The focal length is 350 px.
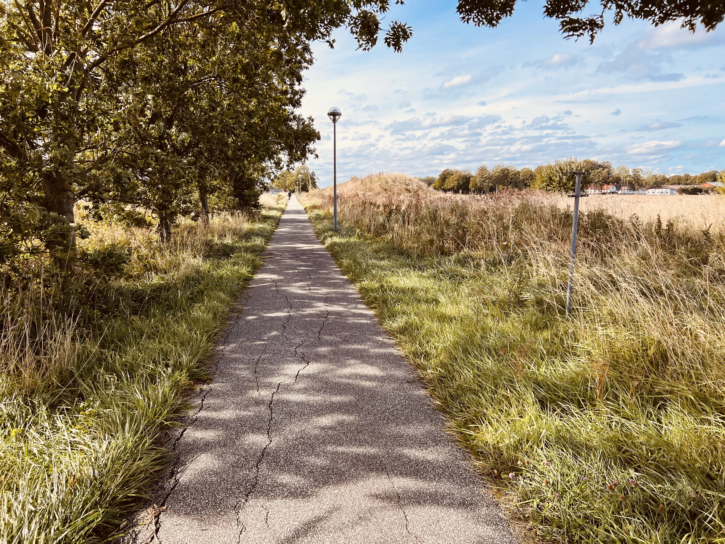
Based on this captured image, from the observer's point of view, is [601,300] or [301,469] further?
[601,300]

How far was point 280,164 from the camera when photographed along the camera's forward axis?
43.0 feet

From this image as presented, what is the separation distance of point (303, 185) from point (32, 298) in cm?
7818

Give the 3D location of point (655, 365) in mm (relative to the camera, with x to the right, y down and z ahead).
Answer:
(2460, 782, 2926)

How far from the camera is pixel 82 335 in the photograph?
13.3ft

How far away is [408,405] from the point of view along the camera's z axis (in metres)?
3.03

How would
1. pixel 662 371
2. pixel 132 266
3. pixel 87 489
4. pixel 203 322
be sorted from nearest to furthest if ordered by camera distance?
pixel 87 489
pixel 662 371
pixel 203 322
pixel 132 266

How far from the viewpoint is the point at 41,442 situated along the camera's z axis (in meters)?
2.26

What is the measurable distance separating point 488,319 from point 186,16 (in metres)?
7.80

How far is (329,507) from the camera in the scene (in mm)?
1979

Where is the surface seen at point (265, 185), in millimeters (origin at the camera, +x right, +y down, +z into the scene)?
(-5107, -4585, 18359)

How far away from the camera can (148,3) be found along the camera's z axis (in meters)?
5.71

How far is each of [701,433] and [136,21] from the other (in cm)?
800

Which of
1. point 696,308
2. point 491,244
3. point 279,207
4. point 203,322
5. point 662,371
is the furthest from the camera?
point 279,207

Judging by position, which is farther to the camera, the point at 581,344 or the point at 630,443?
the point at 581,344

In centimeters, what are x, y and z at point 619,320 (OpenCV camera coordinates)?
(252, 47, 341)

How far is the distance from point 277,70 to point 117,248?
4.64 m

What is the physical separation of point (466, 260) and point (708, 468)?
5884mm

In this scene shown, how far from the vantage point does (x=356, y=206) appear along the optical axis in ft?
60.2

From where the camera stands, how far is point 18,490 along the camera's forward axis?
195 centimetres

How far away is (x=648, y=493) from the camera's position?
1846 mm

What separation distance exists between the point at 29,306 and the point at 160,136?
3.85 m

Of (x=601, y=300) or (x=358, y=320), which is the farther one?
(x=358, y=320)
